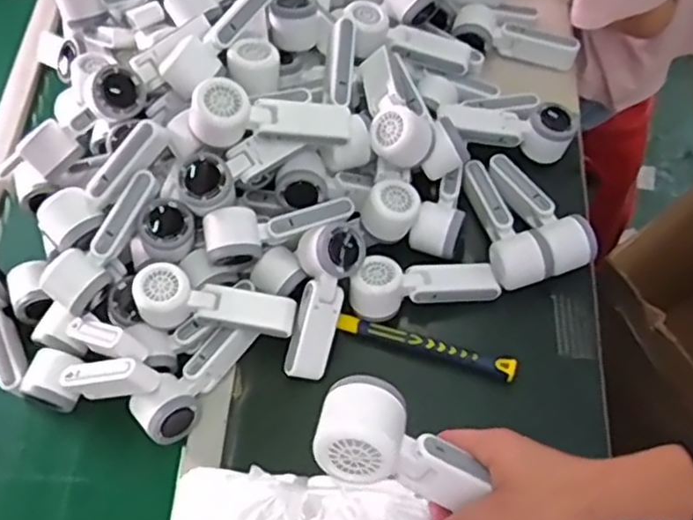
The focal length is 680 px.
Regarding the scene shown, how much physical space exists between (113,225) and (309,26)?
347 millimetres

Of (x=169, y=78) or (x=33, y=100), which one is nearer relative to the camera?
(x=169, y=78)

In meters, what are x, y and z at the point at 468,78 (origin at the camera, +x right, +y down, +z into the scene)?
(0.156, -0.232, 0.885)

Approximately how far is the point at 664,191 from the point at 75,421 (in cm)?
149.6

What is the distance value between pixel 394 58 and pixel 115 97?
0.32 metres

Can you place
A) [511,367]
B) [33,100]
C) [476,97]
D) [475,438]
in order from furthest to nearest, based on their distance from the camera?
[33,100]
[476,97]
[511,367]
[475,438]

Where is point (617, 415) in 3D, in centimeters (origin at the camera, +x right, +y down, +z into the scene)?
(40.6, 23.3, 99.6)

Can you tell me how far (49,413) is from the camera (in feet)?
2.48

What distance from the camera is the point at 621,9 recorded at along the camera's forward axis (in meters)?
0.90

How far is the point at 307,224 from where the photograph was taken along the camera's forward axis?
29.63 inches

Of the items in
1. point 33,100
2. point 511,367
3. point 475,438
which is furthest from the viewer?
point 33,100

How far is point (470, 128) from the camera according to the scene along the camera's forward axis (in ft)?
2.70

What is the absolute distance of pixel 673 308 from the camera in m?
1.35

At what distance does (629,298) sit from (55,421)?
0.77 metres

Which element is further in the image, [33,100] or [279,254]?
[33,100]

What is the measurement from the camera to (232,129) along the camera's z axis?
2.341 feet

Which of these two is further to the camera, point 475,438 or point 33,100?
point 33,100

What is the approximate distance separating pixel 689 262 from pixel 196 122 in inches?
38.28

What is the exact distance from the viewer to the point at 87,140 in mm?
886

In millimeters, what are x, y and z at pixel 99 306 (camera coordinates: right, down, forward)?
(-279, 53, 770)

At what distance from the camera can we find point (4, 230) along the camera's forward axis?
2.900 ft

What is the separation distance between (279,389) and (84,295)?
0.23 metres

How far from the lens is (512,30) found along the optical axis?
0.93m
